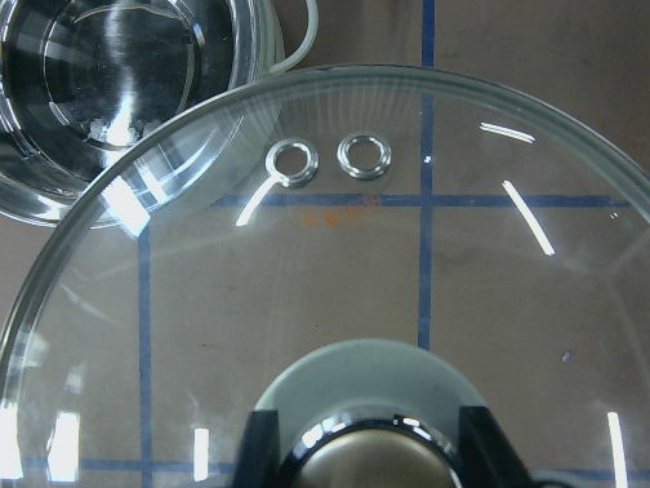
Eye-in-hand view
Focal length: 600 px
measured depth of point <381, 31> ... 485 mm
point <298, 141> distance from lens ... 221 mm
point <325, 408> z distance from camera ... 154 mm
sensor-to-point <515, 40> distance ... 481 mm
larger camera distance point <560, 448> or point <139, 162> ... point <560, 448>
real distance point <560, 448> to point <139, 162> ... 428 mm
